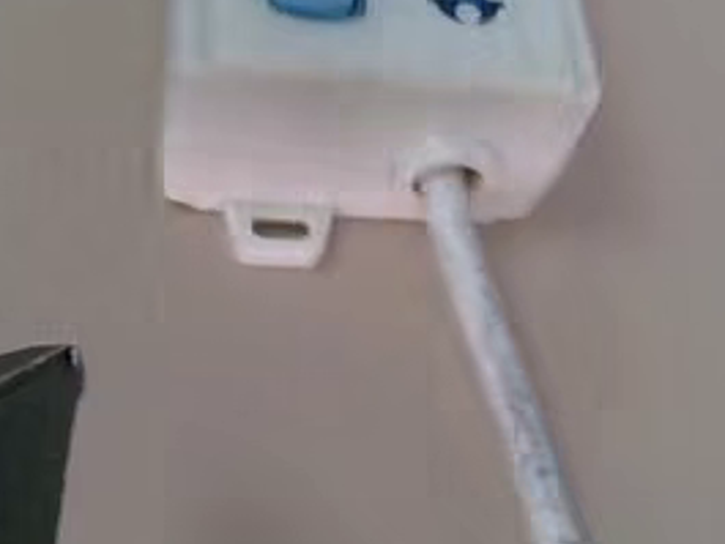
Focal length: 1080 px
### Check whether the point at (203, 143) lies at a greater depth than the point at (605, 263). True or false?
False

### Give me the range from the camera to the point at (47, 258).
Roughly 0.164 m

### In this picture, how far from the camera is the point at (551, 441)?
Roughly 0.159 m

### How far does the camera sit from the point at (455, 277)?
Roughly 0.170 m

